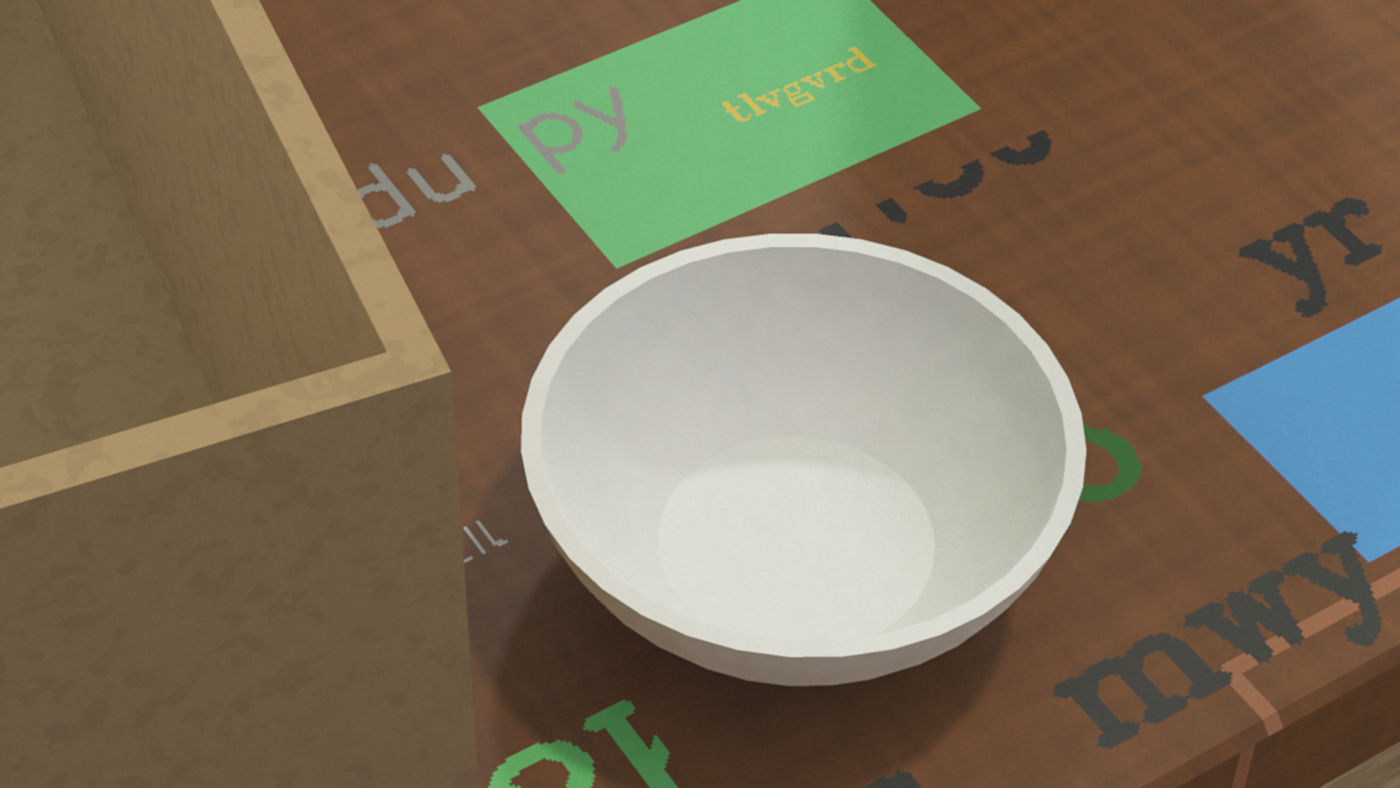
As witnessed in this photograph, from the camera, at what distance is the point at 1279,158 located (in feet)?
1.81

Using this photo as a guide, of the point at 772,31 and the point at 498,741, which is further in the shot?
the point at 772,31

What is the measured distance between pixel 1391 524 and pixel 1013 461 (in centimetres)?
6.6

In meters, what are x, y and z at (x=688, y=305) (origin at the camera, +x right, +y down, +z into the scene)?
(-0.002, -0.014, 0.491)

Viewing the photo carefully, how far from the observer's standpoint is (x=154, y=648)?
36.1cm

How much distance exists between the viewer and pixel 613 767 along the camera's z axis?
457 millimetres

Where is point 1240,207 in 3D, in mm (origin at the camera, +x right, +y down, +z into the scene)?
(97, -34, 542)

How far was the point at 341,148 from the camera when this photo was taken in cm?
54.8

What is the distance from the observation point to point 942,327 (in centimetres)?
48.9

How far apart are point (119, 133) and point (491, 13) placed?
0.291ft

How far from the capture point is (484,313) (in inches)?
20.50

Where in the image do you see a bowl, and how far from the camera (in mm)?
[802,456], 494 mm

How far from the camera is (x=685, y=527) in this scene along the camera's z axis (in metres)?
0.48

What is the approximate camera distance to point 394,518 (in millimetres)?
363

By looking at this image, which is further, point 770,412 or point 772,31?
point 772,31

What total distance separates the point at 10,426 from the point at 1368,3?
0.884 feet

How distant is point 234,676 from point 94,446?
0.145 feet

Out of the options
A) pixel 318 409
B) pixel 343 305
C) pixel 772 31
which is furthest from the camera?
pixel 772 31
